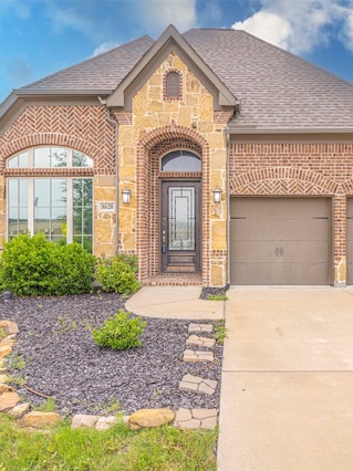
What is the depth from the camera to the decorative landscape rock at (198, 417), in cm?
264.6
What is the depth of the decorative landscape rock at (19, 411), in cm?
273.2
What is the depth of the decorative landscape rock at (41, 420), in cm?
260.5
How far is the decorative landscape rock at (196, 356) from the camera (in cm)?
386.7
